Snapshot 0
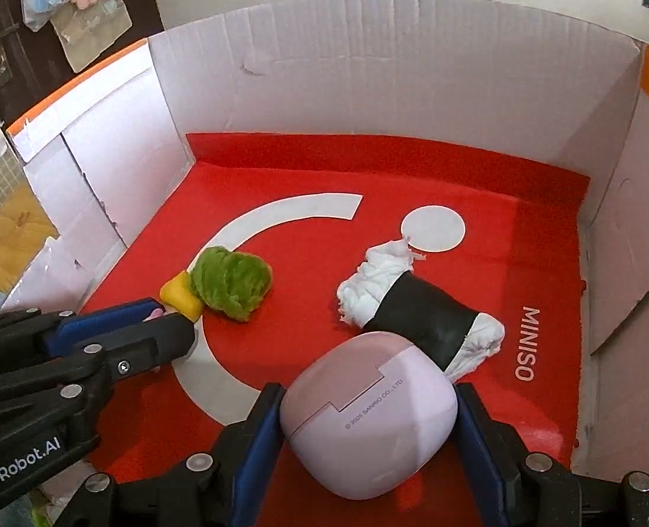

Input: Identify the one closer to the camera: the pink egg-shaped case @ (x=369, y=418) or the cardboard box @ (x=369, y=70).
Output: the pink egg-shaped case
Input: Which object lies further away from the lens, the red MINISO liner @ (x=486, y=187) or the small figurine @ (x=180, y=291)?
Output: the red MINISO liner
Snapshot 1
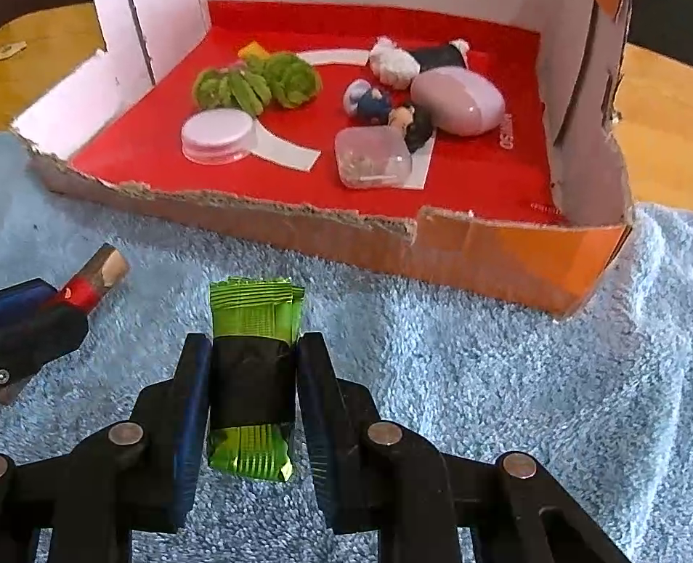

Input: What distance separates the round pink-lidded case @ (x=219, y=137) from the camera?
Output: 205 mm
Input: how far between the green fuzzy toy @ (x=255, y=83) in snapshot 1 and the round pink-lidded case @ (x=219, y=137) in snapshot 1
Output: 43 mm
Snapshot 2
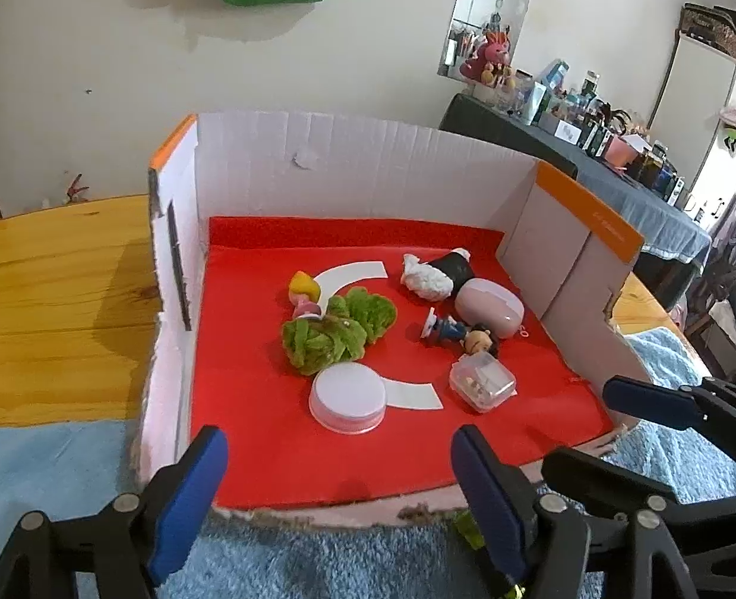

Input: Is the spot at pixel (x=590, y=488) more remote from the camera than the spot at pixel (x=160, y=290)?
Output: no
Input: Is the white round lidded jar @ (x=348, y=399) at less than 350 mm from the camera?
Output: yes
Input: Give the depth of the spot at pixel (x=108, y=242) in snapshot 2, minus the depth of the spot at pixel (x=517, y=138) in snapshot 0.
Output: 104 mm
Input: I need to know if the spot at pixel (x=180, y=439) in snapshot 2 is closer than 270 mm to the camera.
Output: yes
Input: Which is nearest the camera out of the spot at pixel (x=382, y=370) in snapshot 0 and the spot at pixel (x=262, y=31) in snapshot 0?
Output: the spot at pixel (x=382, y=370) in snapshot 0
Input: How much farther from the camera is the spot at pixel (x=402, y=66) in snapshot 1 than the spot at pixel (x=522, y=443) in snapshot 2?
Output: 57 mm
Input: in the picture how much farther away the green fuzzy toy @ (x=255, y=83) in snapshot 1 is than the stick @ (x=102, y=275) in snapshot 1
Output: 80 mm
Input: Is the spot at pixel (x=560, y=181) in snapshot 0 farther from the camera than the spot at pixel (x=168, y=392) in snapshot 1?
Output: yes
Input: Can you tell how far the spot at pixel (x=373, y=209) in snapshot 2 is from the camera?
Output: 281 mm
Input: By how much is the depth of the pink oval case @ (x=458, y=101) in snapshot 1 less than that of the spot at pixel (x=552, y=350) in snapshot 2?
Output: 41 mm
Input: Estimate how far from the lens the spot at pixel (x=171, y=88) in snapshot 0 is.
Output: 211 mm
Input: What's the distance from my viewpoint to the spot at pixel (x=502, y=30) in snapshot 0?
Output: 121 mm
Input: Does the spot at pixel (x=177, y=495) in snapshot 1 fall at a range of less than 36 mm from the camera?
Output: no
